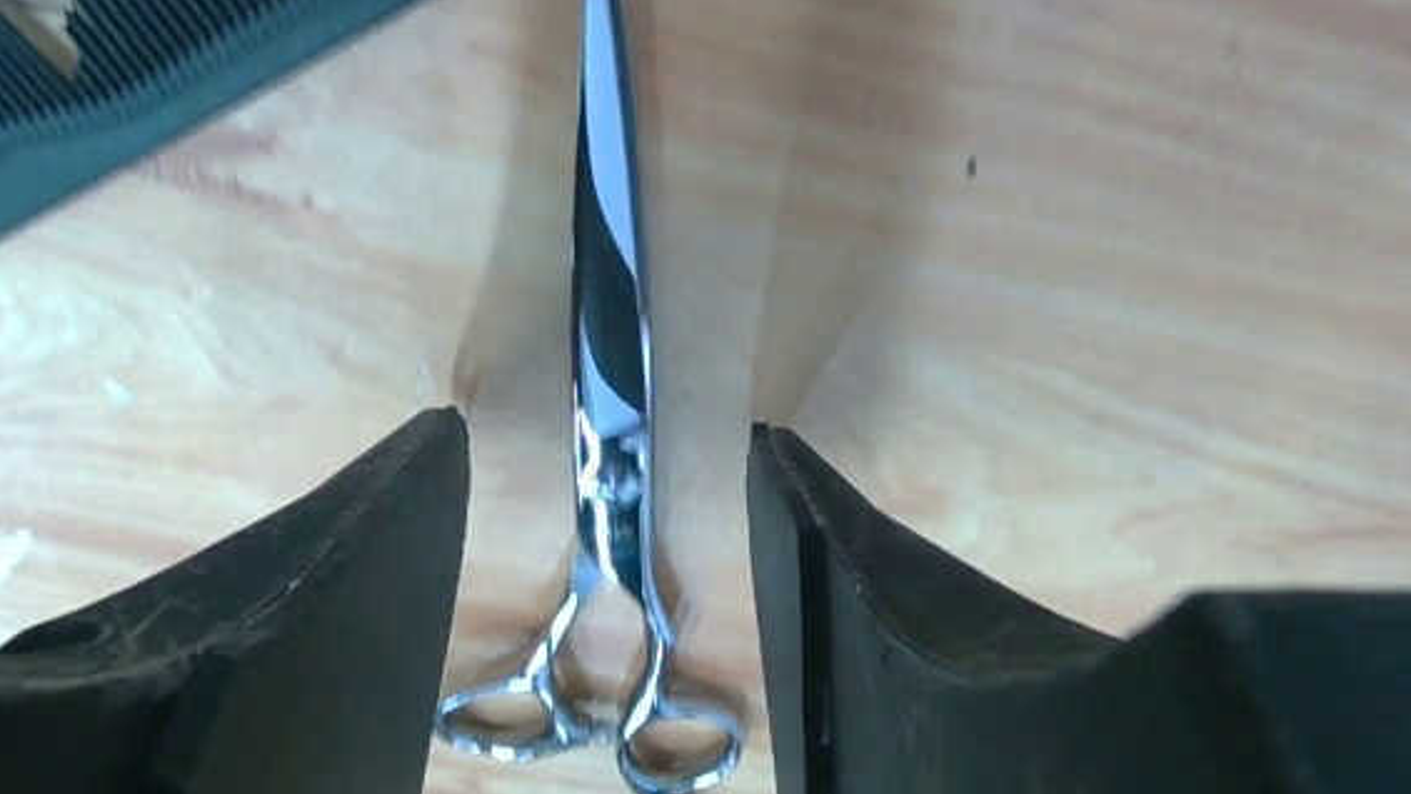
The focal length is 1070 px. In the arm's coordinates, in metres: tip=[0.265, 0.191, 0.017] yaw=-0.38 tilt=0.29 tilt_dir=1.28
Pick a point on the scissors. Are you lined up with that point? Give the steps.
Scissors: at (608, 275)
Spot straight below the gripper: (603, 438)
Offset right in the picture: about 0.002 m
Offset up in the picture: about 0.027 m
Picture right, in the arm's axes = (cos(yaw), sin(yaw)) = (cos(-0.38), sin(-0.38)) = (0.929, -0.371)
Picture up, in the arm's axes = (-sin(yaw), cos(yaw)) = (0.371, 0.929)
Move = offset right * picture right + offset up * picture up = 0.002 * (0.929, -0.371) + 0.027 * (0.371, 0.929) = (0.012, 0.024) m
Target = tip + move = (0.265, 0.191) + (0.012, 0.024) = (0.277, 0.215) m
Length of the move = sqrt(0.012^2 + 0.024^2) = 0.027 m
Lined up (within 0.02 m)? 0.027 >= 0.02, so no
